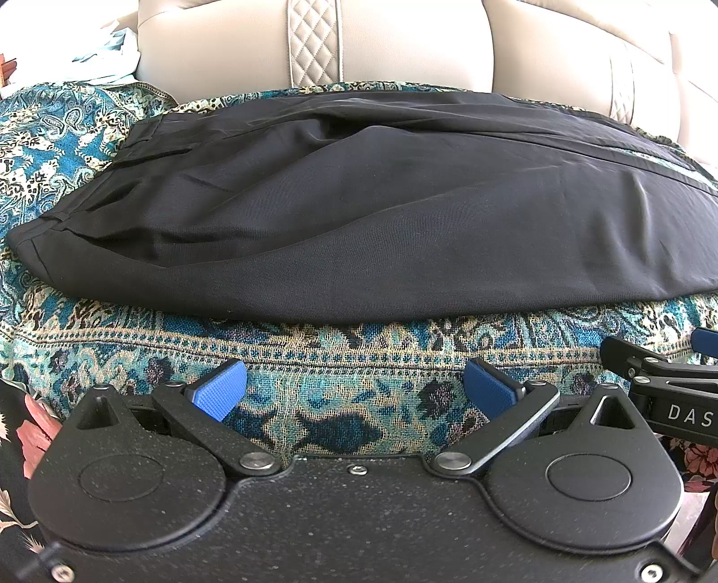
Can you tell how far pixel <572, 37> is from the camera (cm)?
Looks like 44cm.
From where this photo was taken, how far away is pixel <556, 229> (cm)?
Approximately 20cm.
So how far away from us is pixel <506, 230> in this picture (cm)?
Somewhere near 19cm.
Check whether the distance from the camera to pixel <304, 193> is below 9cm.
No
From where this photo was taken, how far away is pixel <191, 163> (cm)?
Estimated at 23cm.
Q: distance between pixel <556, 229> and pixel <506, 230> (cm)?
About 4cm apart.
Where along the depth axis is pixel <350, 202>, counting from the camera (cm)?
21cm.
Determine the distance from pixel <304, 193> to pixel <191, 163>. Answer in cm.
About 10cm apart.
